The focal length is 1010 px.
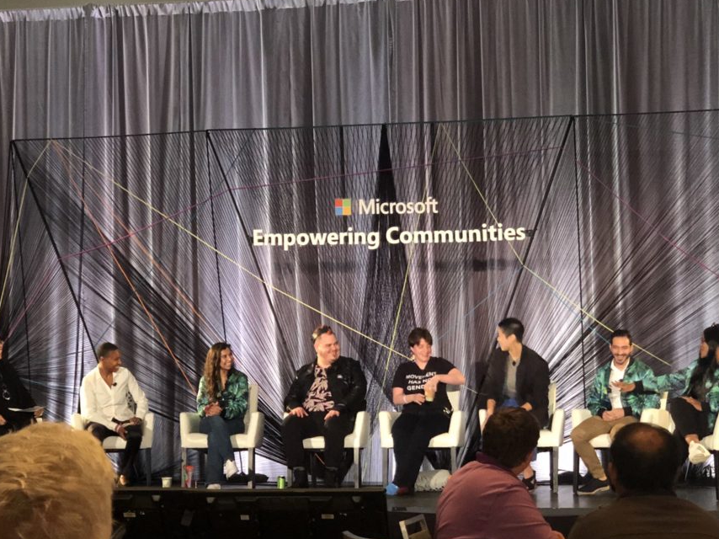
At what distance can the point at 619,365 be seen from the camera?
6.21 m

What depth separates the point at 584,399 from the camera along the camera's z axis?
6620mm

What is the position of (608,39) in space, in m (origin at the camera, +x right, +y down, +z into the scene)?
(1.90, -1.76, 7.72)

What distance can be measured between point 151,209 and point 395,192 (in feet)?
5.87

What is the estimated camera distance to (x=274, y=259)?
22.7 feet

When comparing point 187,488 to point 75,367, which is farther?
point 75,367

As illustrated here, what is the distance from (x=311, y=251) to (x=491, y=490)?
4.36m

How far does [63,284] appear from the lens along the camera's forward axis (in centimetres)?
713

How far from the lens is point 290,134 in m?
7.00

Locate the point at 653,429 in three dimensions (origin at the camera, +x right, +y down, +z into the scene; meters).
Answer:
(0.69, 0.38, 2.37)

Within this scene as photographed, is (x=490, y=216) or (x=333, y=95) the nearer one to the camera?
(x=490, y=216)

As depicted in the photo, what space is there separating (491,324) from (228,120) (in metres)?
2.88

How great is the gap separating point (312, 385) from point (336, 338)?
14.3 inches

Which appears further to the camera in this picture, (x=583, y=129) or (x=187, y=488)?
(x=583, y=129)

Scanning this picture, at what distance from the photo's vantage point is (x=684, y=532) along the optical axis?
2213 millimetres

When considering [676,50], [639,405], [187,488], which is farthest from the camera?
[676,50]

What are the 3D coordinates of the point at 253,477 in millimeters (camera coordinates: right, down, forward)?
(-687, 1355, 6537)

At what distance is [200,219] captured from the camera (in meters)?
7.18

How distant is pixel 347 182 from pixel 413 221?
541 mm

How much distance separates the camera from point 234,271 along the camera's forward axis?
7159 millimetres

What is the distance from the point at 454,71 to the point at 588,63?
1022 millimetres

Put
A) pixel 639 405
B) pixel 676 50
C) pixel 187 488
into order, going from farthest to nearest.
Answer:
pixel 676 50, pixel 639 405, pixel 187 488

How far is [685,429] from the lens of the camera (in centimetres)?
598
